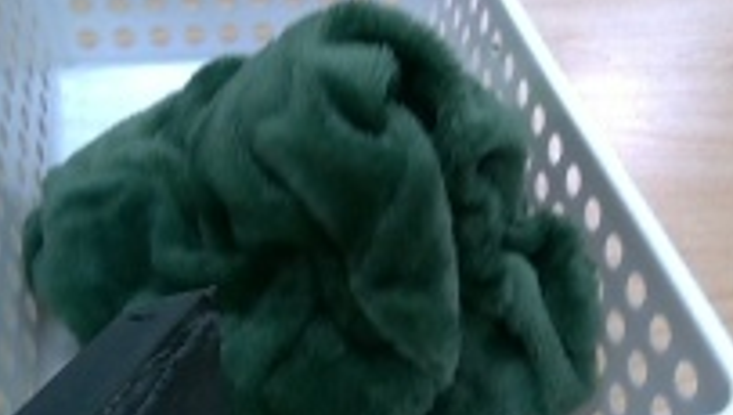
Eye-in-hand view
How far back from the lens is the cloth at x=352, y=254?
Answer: ~0.180 meters
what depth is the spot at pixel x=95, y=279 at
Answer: ~0.223 meters
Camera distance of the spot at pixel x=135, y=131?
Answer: ~0.258 meters
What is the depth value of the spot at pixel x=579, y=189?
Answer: ~0.224 meters
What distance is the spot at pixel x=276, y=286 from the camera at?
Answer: ~0.202 meters
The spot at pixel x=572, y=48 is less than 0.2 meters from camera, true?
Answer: No
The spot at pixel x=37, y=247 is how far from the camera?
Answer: ~0.241 meters
